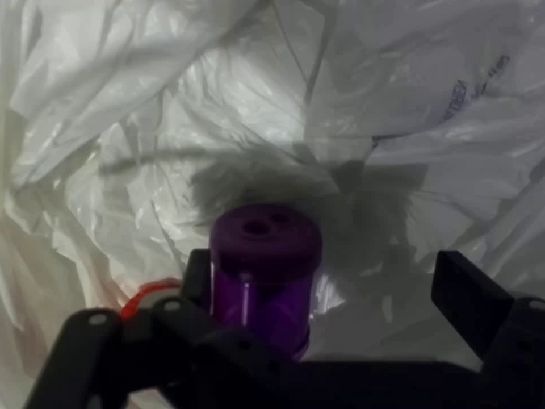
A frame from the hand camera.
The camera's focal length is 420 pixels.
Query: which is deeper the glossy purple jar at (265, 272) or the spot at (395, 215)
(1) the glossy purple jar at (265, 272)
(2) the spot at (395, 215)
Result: 2
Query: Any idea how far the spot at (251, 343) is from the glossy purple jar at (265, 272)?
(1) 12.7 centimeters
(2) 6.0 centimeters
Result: 2
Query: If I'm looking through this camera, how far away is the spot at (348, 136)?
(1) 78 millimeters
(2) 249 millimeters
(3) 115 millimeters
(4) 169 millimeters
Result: 4
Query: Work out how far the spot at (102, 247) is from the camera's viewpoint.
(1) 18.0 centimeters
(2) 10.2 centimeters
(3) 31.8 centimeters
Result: 1
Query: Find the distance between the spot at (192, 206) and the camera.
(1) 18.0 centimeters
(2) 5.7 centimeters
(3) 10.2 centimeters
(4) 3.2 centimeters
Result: 1
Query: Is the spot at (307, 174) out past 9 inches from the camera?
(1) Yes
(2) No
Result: 2
